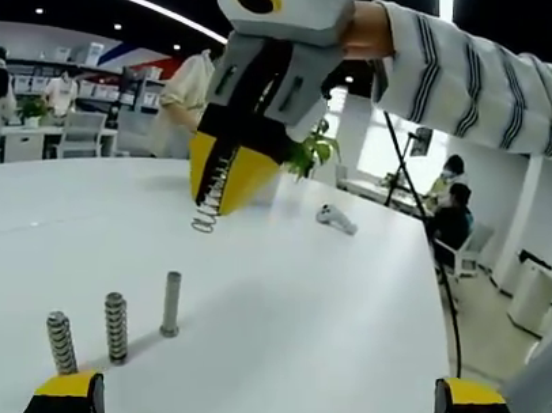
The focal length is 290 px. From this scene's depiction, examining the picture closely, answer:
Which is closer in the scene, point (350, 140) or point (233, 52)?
point (233, 52)

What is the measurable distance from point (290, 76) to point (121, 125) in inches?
105.11

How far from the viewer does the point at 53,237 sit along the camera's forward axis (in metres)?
0.315

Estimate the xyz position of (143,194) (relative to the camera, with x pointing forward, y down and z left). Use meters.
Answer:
(0.619, -0.034, 0.306)

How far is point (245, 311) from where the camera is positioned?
11.31 inches

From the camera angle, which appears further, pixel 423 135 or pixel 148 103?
pixel 148 103

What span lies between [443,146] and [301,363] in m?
5.839

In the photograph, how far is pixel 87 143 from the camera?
254.6 cm

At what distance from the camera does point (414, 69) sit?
198 millimetres

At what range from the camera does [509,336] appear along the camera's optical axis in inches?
81.94

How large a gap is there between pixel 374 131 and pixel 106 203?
5590mm

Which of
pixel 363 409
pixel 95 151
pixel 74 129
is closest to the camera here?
pixel 363 409

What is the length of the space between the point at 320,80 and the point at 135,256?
0.305m

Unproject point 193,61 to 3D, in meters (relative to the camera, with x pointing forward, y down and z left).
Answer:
(1.439, -0.833, 0.456)

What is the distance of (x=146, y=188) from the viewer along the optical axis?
0.694 m

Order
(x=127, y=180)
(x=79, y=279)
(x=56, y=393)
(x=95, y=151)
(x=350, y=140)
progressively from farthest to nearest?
1. (x=350, y=140)
2. (x=95, y=151)
3. (x=127, y=180)
4. (x=79, y=279)
5. (x=56, y=393)

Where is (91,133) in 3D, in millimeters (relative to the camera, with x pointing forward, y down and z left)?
(2551, -845, 1938)

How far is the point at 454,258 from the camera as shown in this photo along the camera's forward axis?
2.102m

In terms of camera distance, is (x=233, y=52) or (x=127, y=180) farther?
(x=127, y=180)

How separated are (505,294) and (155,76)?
23.872 ft

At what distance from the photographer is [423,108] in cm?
21.9

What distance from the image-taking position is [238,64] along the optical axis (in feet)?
0.600

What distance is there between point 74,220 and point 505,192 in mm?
5921
